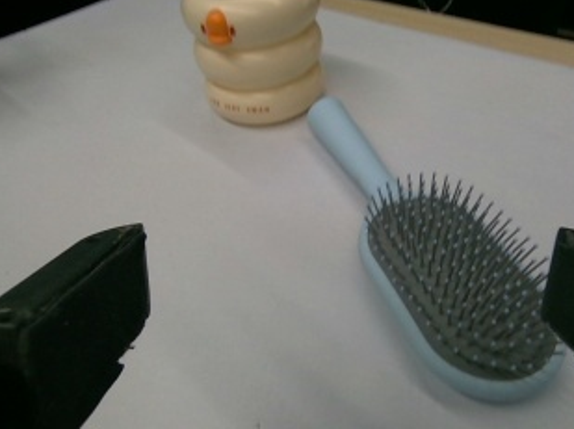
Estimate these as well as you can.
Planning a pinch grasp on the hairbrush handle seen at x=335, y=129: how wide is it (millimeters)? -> 25
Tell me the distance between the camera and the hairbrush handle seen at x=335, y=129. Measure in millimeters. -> 285
